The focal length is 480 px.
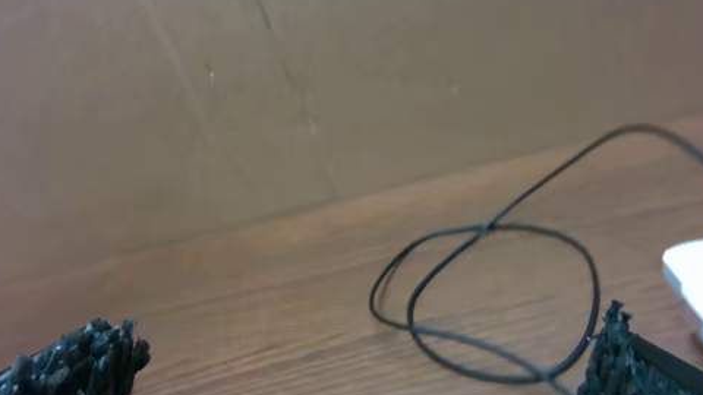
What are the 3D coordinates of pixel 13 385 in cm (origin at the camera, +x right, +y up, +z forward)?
(-4.6, -2.6, 6.8)

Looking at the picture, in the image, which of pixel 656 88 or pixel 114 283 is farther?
pixel 114 283

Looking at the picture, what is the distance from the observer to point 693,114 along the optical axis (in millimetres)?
553

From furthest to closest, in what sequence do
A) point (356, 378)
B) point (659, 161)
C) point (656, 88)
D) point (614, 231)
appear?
point (656, 88), point (659, 161), point (614, 231), point (356, 378)

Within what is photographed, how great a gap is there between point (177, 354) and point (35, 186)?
0.416m

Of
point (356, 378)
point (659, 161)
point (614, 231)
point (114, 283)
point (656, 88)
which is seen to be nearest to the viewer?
point (356, 378)

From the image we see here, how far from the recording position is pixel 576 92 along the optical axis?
22.35 inches

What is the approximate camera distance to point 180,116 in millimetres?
649

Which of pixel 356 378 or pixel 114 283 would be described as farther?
pixel 114 283

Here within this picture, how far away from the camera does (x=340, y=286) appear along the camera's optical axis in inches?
20.41

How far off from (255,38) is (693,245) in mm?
501

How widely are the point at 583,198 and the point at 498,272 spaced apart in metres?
0.136

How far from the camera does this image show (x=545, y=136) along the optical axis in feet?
1.970

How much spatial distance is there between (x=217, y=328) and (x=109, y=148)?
1.096 ft

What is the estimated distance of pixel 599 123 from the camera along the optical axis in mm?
583

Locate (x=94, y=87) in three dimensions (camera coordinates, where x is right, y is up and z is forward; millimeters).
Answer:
(-347, 150, 641)

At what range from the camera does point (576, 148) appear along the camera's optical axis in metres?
0.581

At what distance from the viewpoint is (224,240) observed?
699mm

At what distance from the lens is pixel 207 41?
592 millimetres

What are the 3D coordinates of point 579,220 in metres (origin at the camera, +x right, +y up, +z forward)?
(0.229, -0.023, 0.473)

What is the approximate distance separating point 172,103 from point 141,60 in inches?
2.56

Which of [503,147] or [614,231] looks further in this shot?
[503,147]

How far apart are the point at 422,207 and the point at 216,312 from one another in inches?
10.82
